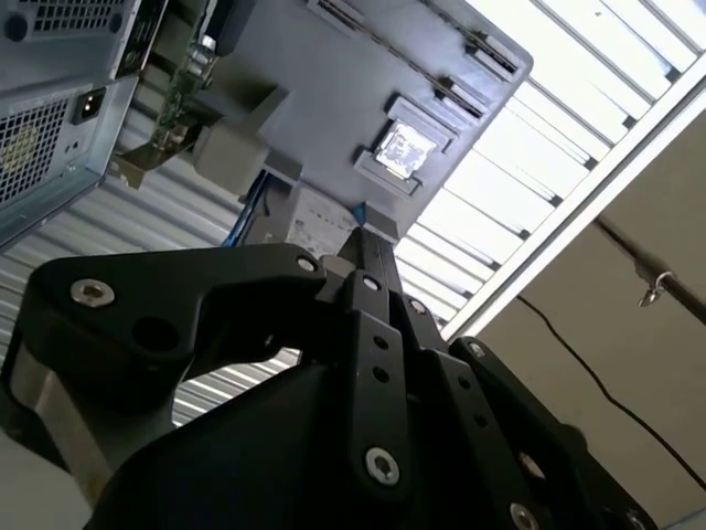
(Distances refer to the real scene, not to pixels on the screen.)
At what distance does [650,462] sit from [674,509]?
0.415 m

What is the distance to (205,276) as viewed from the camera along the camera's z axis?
0.290 ft

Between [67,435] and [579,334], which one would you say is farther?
[579,334]

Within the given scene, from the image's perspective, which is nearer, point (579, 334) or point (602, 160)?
point (602, 160)

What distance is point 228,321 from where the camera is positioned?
96 millimetres

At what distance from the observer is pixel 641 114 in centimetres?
33.8

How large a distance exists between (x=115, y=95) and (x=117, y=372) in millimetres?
327

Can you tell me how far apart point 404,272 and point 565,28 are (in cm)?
23.1

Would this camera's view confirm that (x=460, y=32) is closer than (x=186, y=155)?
Yes

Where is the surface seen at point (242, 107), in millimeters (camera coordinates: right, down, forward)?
(-84, -119, 331)

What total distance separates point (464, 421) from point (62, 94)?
0.856ft

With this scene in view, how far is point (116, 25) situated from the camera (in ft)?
0.810

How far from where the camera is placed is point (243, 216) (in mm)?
275

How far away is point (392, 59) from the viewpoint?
1.020 ft

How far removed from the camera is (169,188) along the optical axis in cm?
37.3

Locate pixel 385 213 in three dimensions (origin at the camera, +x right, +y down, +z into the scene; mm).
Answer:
(28, -43, 373)

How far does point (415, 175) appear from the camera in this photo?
352 millimetres

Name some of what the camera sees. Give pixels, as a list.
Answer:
- black cable (574, 353)
